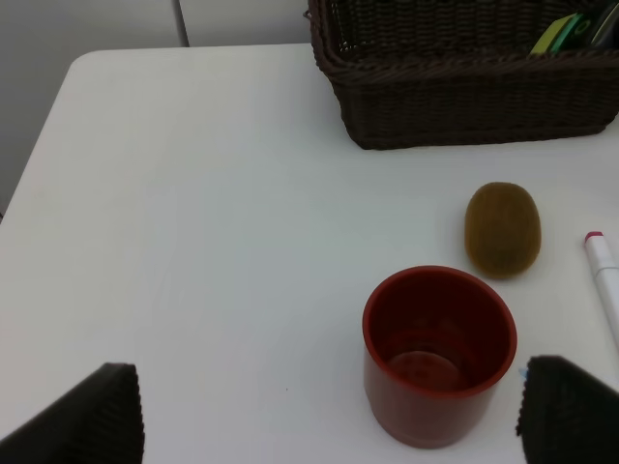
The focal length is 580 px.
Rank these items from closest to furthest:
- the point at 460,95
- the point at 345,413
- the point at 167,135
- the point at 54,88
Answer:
1. the point at 345,413
2. the point at 460,95
3. the point at 167,135
4. the point at 54,88

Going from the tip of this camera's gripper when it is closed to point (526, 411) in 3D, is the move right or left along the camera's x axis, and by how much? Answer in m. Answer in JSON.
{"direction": "right", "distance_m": 0.040}

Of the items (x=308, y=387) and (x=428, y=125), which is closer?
(x=308, y=387)

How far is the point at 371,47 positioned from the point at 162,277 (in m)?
0.338

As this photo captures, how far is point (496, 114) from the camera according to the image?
0.513 metres

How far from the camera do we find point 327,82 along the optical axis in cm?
62.7

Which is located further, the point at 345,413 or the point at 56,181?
the point at 56,181

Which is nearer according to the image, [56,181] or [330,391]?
[330,391]

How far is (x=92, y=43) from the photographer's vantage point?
2.254 ft

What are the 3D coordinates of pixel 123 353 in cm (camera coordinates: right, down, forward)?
(-13.8, 8.4, 42.3)

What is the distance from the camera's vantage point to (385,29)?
61.7 cm

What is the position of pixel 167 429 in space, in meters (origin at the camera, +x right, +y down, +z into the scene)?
(-0.096, 0.127, 0.386)

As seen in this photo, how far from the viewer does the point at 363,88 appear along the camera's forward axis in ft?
1.553

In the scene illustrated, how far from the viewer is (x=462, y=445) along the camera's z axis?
1.210 feet

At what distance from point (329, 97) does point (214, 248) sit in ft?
0.730

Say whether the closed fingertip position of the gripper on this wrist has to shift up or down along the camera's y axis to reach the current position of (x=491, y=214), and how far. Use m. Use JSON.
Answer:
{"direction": "up", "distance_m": 0.047}

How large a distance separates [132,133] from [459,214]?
324 millimetres

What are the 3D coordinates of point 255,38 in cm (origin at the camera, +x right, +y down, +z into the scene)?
(-6.9, -22.9, 68.5)

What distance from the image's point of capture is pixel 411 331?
15.43 inches

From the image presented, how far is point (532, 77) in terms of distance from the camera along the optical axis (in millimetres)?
471

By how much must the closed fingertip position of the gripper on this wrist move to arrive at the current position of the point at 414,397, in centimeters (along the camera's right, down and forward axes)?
(4.9, 5.6, 19.0)

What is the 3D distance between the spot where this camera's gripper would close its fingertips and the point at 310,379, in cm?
29.1

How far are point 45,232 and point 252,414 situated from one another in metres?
0.246

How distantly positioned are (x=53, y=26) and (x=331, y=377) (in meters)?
0.525

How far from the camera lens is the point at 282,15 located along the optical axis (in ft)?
2.174

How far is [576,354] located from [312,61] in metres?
0.411

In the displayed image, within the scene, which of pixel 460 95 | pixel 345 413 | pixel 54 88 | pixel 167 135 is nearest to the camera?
pixel 345 413
